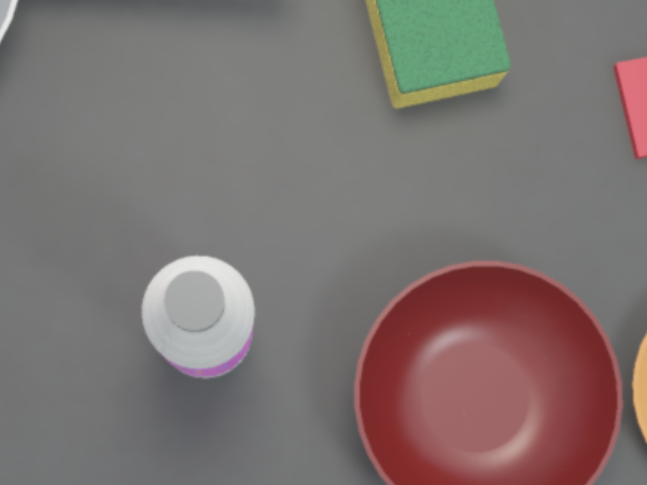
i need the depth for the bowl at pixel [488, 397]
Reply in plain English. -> Estimated at 76.2 centimeters.
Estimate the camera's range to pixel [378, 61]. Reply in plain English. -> 79.7 centimeters from the camera.
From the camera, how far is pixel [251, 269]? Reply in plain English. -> Around 76.9 centimeters.
